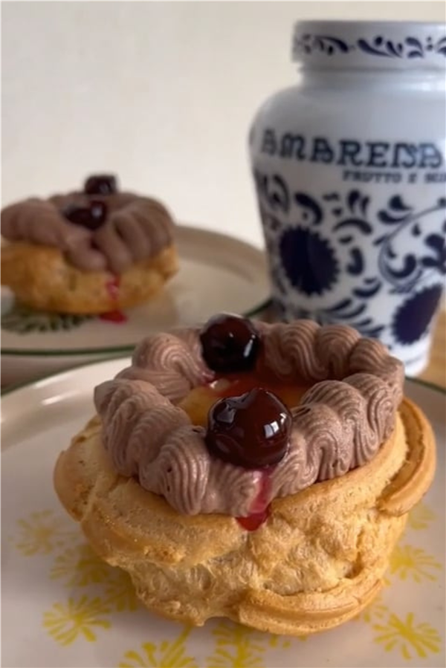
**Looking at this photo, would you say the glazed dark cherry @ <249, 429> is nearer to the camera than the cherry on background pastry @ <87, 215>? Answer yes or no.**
Yes.

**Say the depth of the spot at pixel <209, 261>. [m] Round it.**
0.57

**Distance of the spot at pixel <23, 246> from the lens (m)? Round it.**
0.49

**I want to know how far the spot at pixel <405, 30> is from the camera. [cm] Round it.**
40

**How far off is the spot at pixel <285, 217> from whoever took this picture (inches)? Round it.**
17

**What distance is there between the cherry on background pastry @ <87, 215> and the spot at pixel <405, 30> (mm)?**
157

